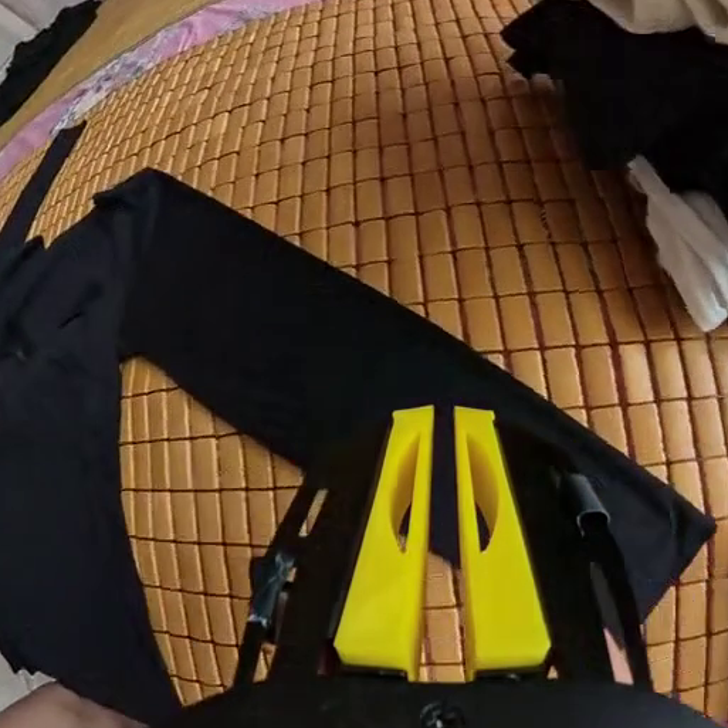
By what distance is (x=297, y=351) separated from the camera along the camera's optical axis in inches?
11.44

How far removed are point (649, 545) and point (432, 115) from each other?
1.251ft

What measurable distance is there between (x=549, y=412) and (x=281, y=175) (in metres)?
0.304

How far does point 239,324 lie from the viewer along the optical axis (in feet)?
1.023

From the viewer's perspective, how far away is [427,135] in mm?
314

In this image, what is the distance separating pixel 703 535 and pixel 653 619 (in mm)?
65

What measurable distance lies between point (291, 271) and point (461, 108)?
207 mm

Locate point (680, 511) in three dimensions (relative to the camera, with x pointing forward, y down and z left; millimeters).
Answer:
(184, 89, -194)

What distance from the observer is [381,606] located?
62mm

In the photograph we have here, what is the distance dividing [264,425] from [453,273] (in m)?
0.172

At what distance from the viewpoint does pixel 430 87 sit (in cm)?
33.0

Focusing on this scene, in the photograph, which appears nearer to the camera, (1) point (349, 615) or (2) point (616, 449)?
(1) point (349, 615)

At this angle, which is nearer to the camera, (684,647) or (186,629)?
(684,647)

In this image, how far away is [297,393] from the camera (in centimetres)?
28.2

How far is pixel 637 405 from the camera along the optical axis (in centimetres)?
21.2

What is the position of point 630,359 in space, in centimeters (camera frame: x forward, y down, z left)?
(22.1, -0.7, -17.1)

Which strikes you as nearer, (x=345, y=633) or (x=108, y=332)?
(x=345, y=633)

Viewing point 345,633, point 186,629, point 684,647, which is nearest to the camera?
point 345,633

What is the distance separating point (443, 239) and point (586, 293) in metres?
0.110

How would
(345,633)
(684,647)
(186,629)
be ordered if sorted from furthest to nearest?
(186,629), (684,647), (345,633)

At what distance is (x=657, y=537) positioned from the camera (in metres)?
0.185

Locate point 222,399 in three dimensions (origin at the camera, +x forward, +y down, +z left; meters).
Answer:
(0.302, 0.025, 0.110)

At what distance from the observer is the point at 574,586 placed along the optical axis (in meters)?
0.057
